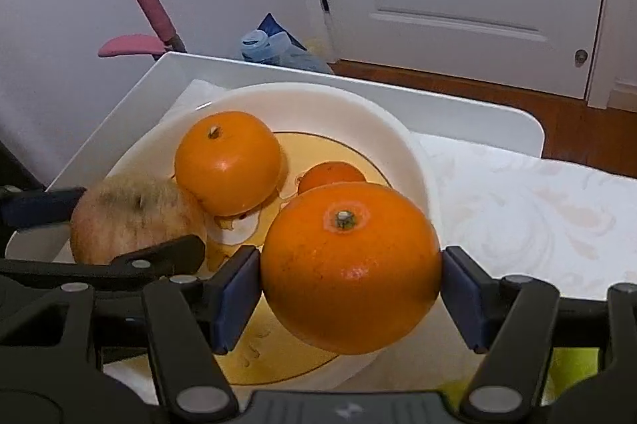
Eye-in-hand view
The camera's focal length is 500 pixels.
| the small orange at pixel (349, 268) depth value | 0.121 m. |
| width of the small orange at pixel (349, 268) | 0.049 m. |
